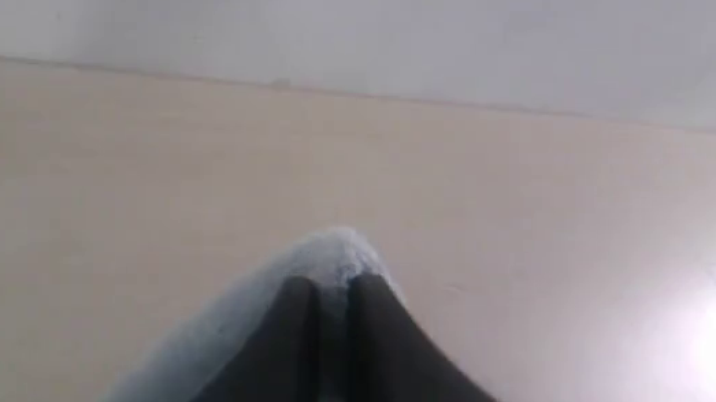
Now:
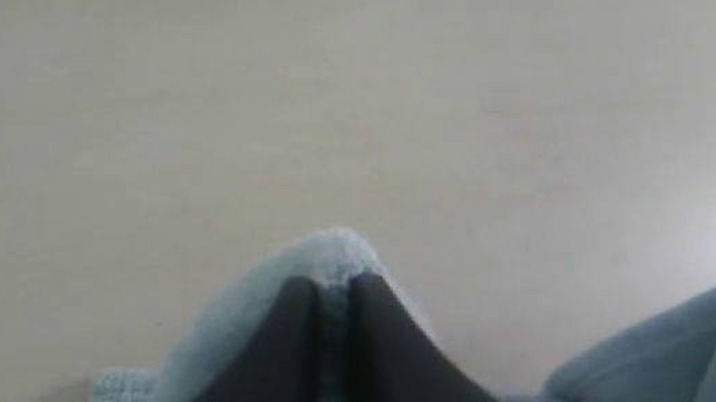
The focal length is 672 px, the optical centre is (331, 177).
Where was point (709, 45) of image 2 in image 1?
[645, 211]
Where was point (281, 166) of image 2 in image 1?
hidden
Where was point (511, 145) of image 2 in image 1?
[483, 317]
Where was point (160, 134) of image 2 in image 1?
[139, 306]
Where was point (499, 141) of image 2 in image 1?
[472, 313]
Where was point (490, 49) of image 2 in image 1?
[459, 211]
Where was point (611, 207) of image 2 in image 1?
[576, 387]
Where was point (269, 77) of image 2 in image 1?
[251, 238]
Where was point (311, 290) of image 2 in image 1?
on the gripper
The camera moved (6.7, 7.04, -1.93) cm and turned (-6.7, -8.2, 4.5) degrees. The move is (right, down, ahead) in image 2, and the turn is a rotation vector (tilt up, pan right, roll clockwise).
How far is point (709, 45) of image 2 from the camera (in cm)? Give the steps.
Same point in image 1: (645, 211)
Lens distortion: small
Corrected for the turn = (645, 211) rotated by (6.7, 8.2, -4.5) degrees = (771, 101)
Disparity in x = 771 − 709 = 62 px
Pixels from centre = 771 − 331 = 440 px
Depth = (focal length × move right − pixels from centre × move ahead) / disparity = (672 × 6.7 − 440 × (-1.93)) / 62 = (4502.4 − (-849.2)) / 62 = 5351.6 / 62 = 86.3 cm
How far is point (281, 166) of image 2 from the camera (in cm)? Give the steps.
Same point in image 1: hidden, so can't triangulate
Depth by eye ≈ 51.2 cm
